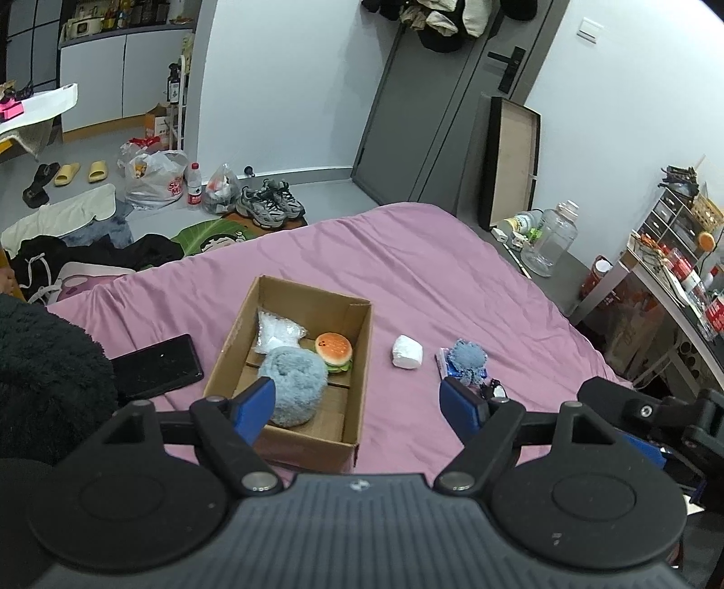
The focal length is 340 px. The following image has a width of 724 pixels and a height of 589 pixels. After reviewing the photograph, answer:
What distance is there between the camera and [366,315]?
43.8cm

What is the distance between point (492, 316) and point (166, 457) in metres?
0.642

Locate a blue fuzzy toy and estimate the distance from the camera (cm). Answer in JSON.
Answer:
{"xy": [466, 358], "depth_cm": 47.1}

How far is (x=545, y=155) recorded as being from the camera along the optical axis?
3.379ft

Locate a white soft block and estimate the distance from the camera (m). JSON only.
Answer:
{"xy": [407, 352], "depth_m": 0.475}

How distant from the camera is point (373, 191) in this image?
1805 millimetres

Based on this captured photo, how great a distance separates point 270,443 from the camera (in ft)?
0.983

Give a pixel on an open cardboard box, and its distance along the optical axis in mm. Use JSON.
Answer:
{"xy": [355, 326], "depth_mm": 455}

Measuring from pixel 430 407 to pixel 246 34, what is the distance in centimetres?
140.1

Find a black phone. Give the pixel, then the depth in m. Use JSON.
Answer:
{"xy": [156, 365], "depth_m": 0.385}

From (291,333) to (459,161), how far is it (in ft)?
4.025

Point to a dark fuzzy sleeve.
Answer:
(40, 375)

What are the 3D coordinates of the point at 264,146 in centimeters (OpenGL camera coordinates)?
(-43.9, 72.8, -142.0)

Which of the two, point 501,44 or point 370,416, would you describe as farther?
point 501,44

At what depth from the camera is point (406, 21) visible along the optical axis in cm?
107.0

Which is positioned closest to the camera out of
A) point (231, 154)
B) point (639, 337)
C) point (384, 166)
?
point (639, 337)

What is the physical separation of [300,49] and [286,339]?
134.2 centimetres

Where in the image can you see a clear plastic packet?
(276, 332)

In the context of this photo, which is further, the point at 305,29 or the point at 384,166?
the point at 384,166

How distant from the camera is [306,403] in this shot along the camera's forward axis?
0.348m

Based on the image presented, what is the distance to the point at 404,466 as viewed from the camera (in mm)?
372

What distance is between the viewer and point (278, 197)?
4.557 ft

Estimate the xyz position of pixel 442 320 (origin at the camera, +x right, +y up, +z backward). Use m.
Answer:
(0.147, -0.032, -0.576)
